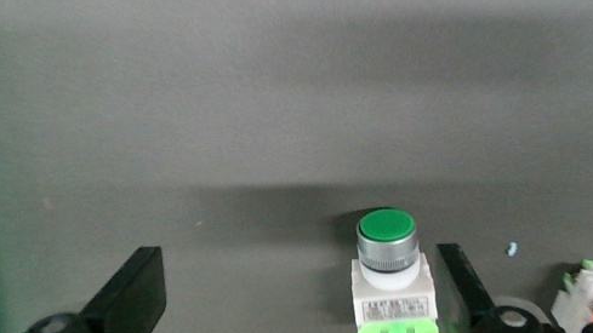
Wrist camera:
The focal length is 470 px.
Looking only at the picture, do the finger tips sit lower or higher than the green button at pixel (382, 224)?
lower
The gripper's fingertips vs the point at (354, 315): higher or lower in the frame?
higher
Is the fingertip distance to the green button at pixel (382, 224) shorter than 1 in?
no
